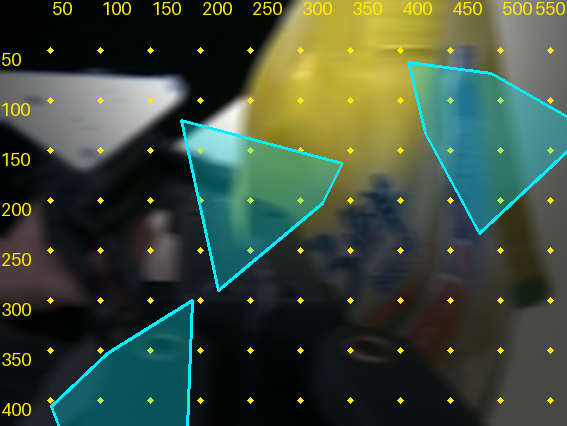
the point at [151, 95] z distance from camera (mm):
277
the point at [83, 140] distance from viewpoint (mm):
262
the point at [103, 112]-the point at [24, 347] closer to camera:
point at [103, 112]
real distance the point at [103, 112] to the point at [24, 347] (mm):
202
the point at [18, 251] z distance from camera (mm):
358
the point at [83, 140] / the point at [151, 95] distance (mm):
39
